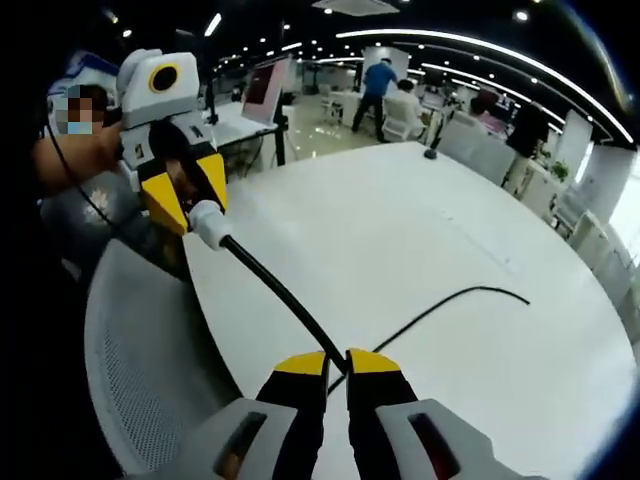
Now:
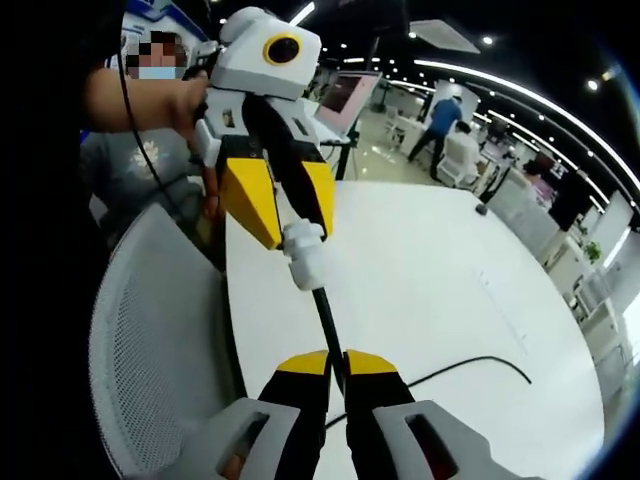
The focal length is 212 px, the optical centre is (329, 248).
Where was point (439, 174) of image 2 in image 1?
[386, 135]
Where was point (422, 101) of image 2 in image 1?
[353, 72]
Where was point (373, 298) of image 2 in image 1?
[334, 263]
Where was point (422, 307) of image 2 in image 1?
[387, 258]
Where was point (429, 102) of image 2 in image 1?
[360, 71]
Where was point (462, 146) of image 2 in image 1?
[401, 103]
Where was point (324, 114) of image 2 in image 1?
[250, 109]
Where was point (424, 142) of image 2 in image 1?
[363, 109]
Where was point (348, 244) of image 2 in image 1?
[299, 221]
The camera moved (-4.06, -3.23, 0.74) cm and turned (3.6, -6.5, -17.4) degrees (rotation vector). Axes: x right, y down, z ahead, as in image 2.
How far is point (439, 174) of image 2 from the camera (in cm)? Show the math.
Match in image 1: (386, 135)
Lens distortion: too large to triangulate
Estimated depth ~ 256.6 cm
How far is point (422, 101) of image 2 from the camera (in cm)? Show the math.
Match in image 1: (353, 72)
Lens distortion: too large to triangulate
Estimated depth ~ 416.0 cm
